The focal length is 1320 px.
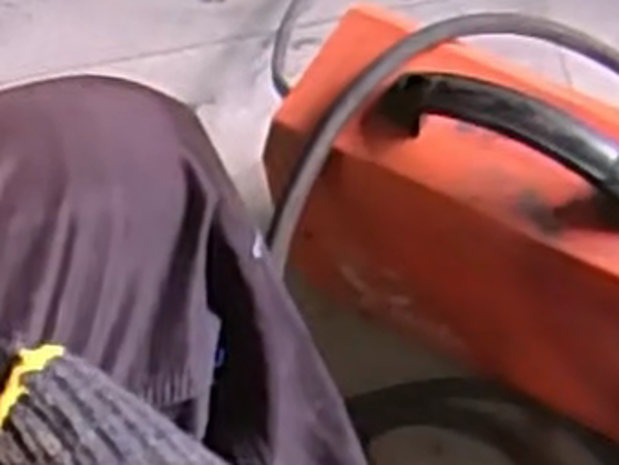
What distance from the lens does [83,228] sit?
1.601ft

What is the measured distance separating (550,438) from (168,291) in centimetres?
48.3

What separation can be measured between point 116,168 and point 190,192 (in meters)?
0.029

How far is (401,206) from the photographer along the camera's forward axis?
806mm

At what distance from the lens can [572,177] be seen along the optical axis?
2.531 feet

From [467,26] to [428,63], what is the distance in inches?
1.80

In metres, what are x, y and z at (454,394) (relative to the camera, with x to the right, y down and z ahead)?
(0.104, 0.116, 0.946)

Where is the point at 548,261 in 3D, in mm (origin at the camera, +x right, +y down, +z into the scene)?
(138, 17, 758)

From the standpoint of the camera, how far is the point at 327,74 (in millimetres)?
855

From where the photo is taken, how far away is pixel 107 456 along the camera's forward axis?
0.293 m

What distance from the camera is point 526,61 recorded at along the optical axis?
823 millimetres

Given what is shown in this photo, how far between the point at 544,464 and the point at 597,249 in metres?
0.217

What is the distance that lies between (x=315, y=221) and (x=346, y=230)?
0.025 m

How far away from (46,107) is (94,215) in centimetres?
5.4

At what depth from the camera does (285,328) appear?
0.641 meters

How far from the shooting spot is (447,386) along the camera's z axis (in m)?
0.948

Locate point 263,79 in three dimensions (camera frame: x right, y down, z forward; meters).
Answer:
(-0.037, -0.124, 1.084)

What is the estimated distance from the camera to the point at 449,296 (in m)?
0.866
